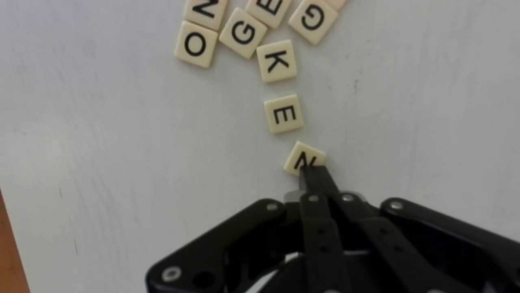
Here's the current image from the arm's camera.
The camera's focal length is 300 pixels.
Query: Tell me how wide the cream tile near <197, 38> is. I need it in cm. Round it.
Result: About 2 centimeters
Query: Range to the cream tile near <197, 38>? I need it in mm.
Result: About 153 millimeters
